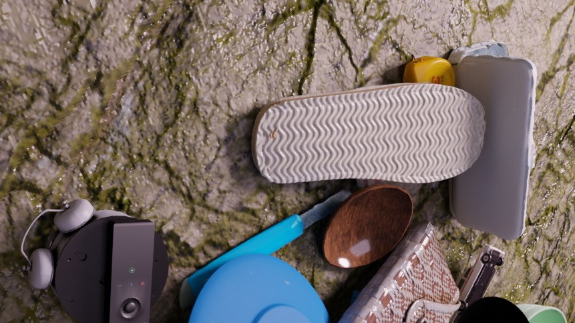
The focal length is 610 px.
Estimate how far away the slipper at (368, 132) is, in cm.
62.2
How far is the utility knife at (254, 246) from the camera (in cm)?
60.8
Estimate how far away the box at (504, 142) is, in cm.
70.8
